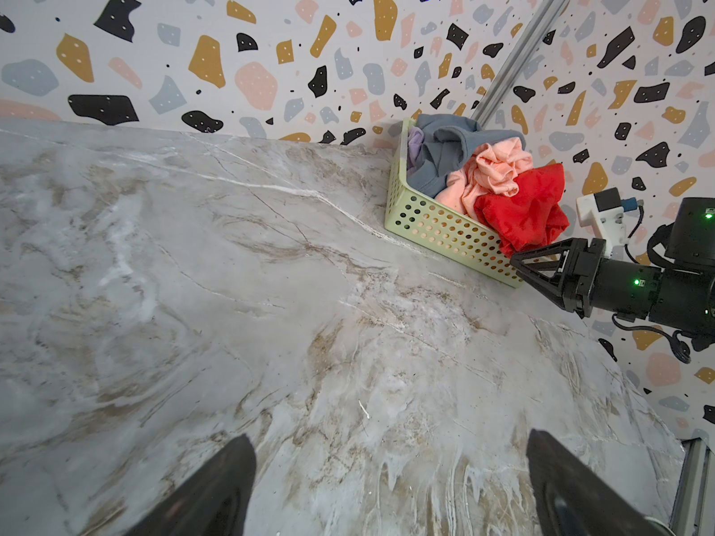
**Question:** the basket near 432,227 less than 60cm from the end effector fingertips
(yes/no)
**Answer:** yes

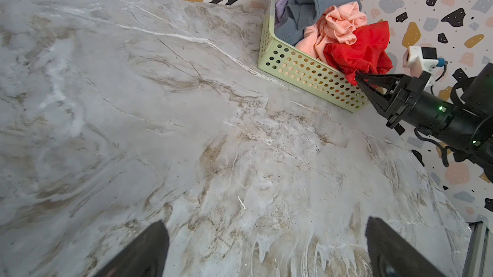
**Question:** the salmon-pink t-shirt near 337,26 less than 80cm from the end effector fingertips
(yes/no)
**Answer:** yes

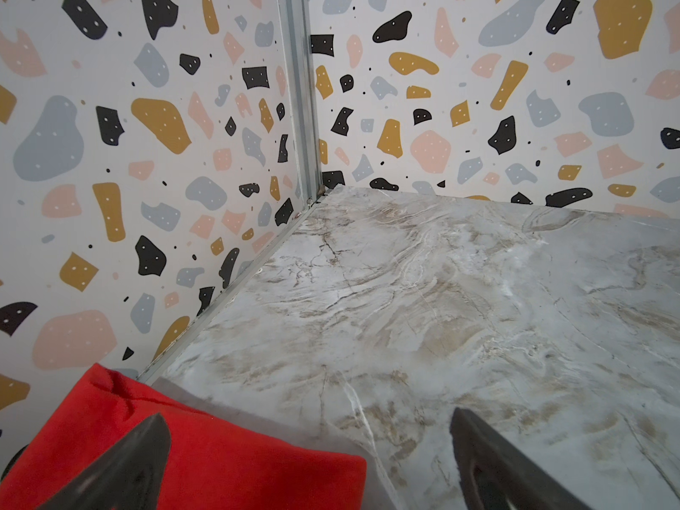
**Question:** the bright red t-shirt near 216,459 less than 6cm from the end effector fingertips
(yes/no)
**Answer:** no

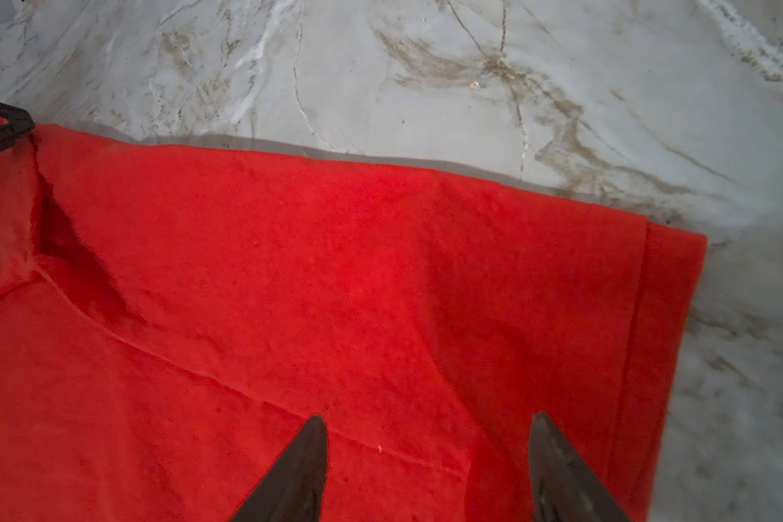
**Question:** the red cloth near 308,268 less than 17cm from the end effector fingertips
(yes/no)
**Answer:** yes

